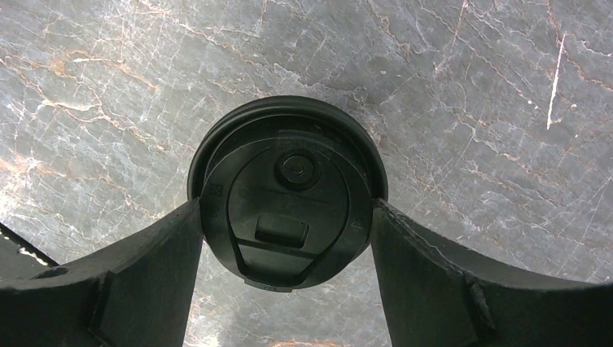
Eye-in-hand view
1. Hey, which is nearer the camera, the spot at 475,90 or the spot at 324,203?
1: the spot at 324,203
2: the spot at 475,90
1
2. Could you estimate how far the spot at 205,116 is from the camera?
1: 253 millimeters
2: 156 millimeters
1
3. Is the spot at 82,131 at a shallower depth than the spot at 424,307?
1: No
2: Yes
1
4. Who is nearer to the camera, the spot at 154,313 or the spot at 146,66?
1: the spot at 154,313
2: the spot at 146,66
1
5. Quick check: how far is the spot at 146,66 from the spot at 424,307?
1: 817 millimeters
2: 1538 millimeters
3: 434 millimeters
4: 231 millimeters
4
6. Tell me the distance between the spot at 205,116 and the spot at 324,203.
1: 148 millimeters
2: 340 millimeters
3: 224 millimeters
1
7. How far is the spot at 82,131 located from the spot at 154,313?
1: 80 millimeters
2: 349 millimeters
3: 213 millimeters
4: 131 millimeters
3
